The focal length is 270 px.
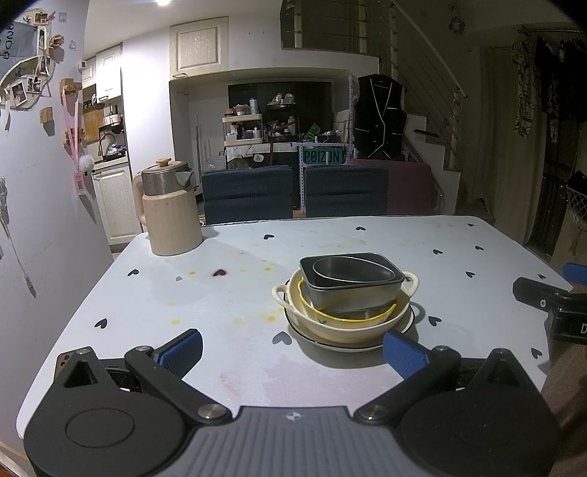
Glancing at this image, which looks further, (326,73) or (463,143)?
(463,143)

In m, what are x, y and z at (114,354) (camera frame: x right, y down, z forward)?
(-0.288, 0.131, 0.344)

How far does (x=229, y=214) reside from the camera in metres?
1.081

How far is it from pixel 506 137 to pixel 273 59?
7.245 ft

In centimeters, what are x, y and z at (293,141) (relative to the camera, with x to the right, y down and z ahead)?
(-3.8, -101.6, 199.5)

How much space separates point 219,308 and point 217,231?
13.33 inches

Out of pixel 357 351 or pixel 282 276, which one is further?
pixel 282 276

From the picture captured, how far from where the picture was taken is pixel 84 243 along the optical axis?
0.893 metres

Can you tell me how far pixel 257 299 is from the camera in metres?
0.466

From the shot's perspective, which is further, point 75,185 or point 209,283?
point 75,185

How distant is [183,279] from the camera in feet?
1.723

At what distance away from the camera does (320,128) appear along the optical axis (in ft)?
6.907

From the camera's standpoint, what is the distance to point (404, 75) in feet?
5.383

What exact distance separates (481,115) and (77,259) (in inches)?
126.83

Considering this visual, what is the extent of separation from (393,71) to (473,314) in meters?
2.061

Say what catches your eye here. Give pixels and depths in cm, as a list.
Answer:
- steel lid (165, 167): 54.1 cm
- yellow-rimmed bowl (367, 317): 35.2 cm
- square metal container (352, 297): 33.7 cm
- pale bench (367, 235): 68.7 cm
- round steel bowl (349, 270): 40.0 cm
- cream two-handled bowl (329, 330): 32.4 cm

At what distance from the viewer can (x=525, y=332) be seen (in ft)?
1.159

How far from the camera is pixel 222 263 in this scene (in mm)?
575
